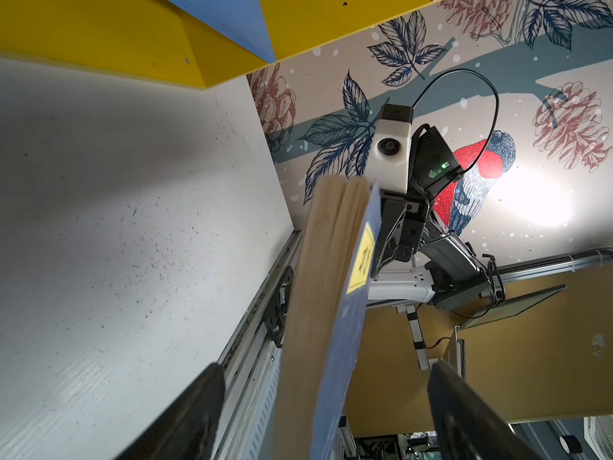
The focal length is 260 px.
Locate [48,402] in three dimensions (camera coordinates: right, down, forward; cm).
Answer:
(-17.7, 11.1, 19.6)

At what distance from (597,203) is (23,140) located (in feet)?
3.737

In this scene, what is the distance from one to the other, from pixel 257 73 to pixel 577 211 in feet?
3.271

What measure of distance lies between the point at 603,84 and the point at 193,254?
97.3 centimetres

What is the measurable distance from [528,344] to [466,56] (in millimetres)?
944

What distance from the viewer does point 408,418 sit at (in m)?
1.106

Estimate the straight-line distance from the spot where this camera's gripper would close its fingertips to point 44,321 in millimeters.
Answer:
221

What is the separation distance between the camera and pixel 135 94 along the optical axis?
32.4cm

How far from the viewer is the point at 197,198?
391 mm

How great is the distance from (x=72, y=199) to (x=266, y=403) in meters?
0.386

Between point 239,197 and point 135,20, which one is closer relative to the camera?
point 135,20

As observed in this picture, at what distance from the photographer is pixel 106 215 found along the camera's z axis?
0.261 meters

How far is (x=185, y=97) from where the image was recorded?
0.417 meters

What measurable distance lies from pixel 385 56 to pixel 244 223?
548mm

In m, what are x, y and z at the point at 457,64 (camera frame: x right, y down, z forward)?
(0.388, -0.396, 0.625)

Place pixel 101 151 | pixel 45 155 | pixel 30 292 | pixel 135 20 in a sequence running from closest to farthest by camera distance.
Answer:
pixel 30 292 < pixel 45 155 < pixel 101 151 < pixel 135 20

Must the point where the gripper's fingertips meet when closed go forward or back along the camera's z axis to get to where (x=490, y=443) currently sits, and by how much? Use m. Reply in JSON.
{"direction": "back", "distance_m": 0.036}

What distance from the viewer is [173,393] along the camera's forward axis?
0.951 ft

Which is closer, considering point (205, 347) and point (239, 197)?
point (205, 347)

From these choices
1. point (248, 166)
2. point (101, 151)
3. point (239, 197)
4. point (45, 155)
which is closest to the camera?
point (45, 155)

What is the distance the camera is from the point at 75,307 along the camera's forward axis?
222mm

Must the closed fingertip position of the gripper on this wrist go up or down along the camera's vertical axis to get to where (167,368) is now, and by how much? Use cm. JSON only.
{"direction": "down", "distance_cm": 8.8}

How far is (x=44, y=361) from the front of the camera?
0.198 meters

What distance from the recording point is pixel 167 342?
0.968ft

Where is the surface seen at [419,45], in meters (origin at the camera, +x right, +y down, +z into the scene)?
(0.291, -0.442, 0.631)

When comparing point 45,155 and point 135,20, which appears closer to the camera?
point 45,155

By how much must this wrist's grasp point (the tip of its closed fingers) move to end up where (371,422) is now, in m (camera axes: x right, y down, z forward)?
(0.288, 0.752, 1.057)
